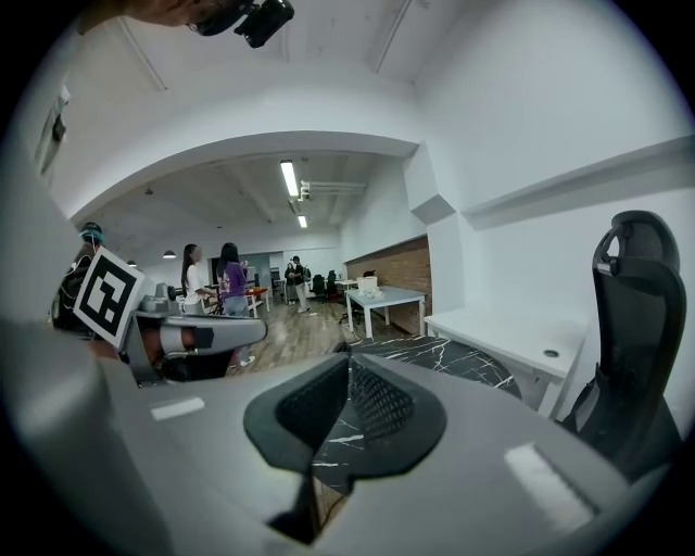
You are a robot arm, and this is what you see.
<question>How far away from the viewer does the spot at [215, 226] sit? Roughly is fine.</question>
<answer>458 cm.</answer>
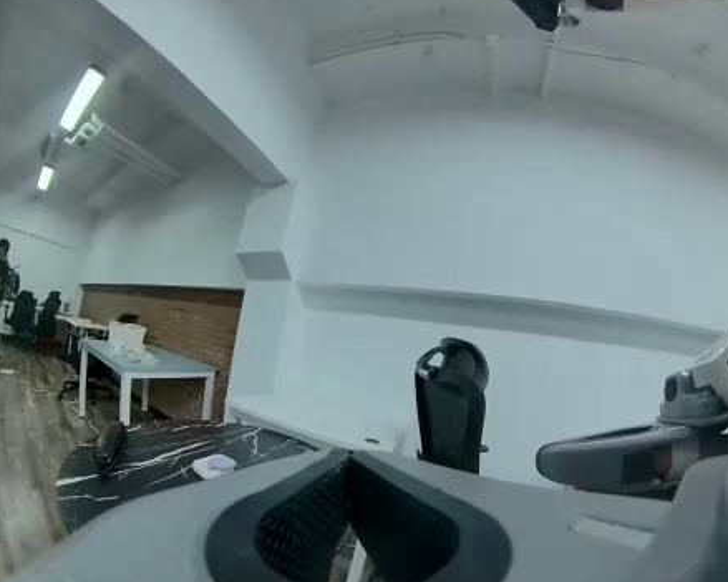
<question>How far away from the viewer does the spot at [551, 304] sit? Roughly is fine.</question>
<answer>115 cm.</answer>
